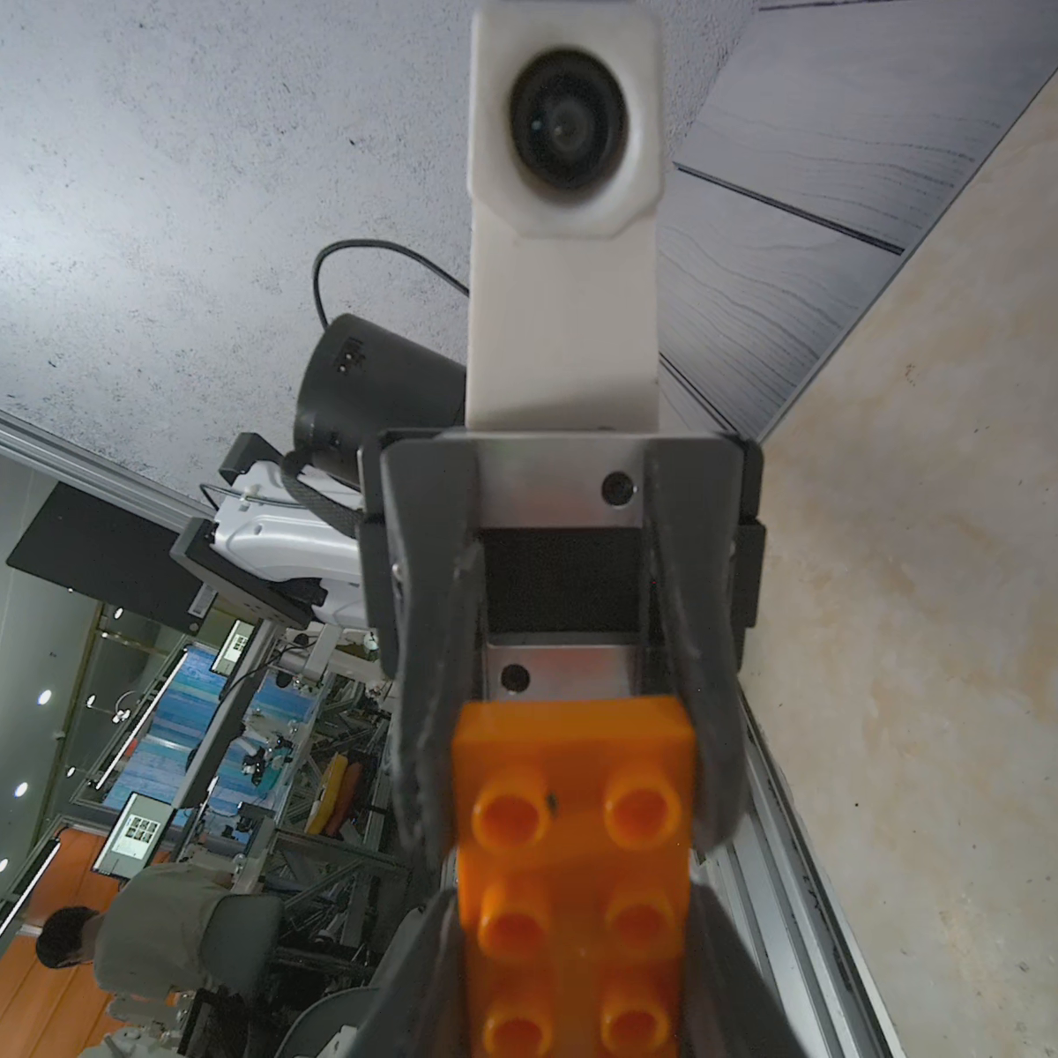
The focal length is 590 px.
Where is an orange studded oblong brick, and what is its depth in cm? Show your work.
Location: (576, 777)
Endpoints: (458, 877), (688, 877)
Size in the image = 688 - 458 = 230 px
Physical size ≈ 2.9 cm
Depth = focal length × physical size / size in the image = 590 × 2.9 / 230 = 7.4 cm
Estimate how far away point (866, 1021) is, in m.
0.319
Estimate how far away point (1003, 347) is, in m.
0.419
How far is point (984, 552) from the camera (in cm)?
36.9
